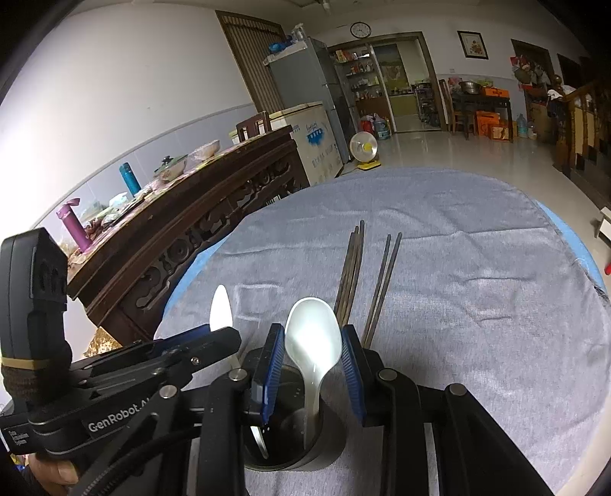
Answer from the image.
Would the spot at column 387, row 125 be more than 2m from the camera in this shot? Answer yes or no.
yes
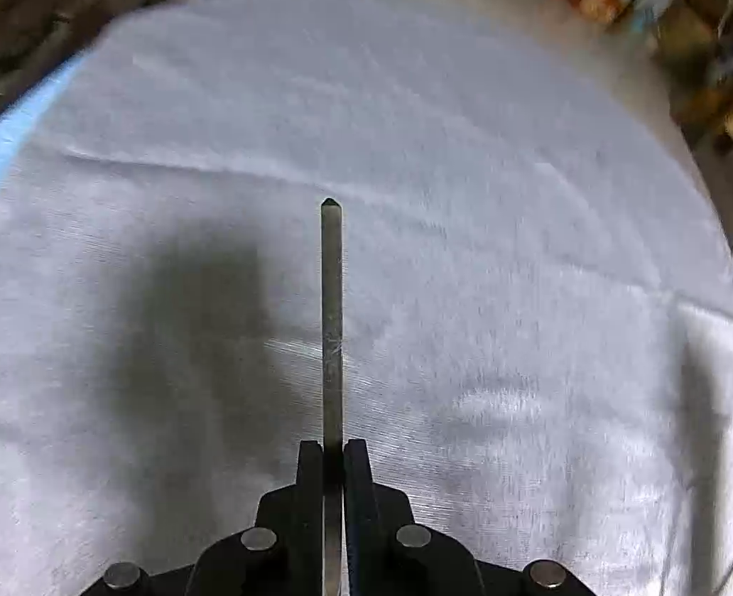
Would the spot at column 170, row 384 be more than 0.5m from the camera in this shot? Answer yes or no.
no
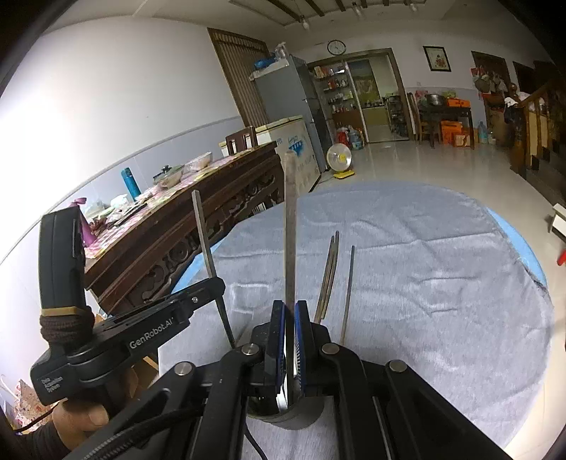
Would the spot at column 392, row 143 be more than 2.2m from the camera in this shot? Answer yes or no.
yes
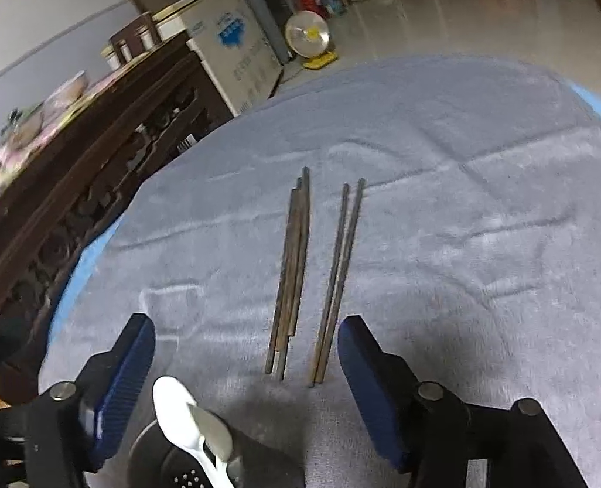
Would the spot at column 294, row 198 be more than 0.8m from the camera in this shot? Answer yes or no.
no
